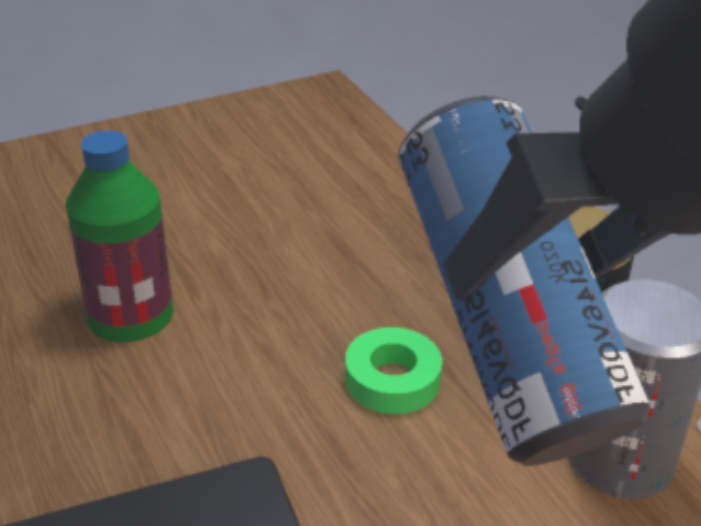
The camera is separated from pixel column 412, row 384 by six hundred fifty-four millimetres.
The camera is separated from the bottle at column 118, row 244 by six hundred sixty millimetres.
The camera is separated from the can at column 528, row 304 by three hundred forty-seven millimetres.
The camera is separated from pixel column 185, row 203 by eight hundred fifty-six millimetres.
